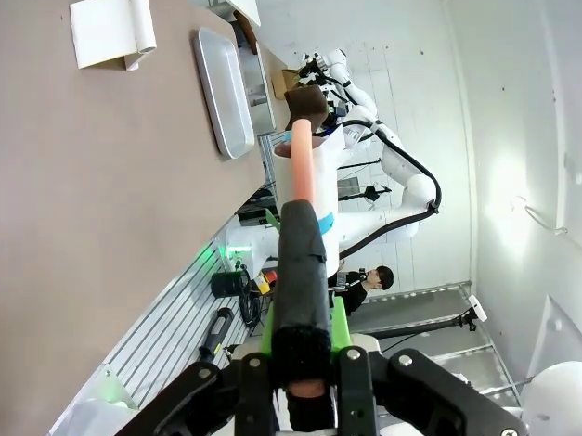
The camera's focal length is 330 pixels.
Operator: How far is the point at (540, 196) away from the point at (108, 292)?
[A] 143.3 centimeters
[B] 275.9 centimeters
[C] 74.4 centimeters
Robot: [B] 275.9 centimeters
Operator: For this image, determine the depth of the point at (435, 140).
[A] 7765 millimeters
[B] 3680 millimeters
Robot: [B] 3680 millimeters
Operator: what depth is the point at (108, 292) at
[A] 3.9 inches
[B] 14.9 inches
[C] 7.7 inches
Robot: [B] 14.9 inches
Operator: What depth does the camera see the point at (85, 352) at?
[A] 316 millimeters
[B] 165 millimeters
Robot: [A] 316 millimeters
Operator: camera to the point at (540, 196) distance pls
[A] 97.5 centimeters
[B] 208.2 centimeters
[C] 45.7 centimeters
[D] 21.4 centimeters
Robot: [B] 208.2 centimeters
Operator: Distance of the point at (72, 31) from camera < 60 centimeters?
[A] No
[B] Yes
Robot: [B] Yes
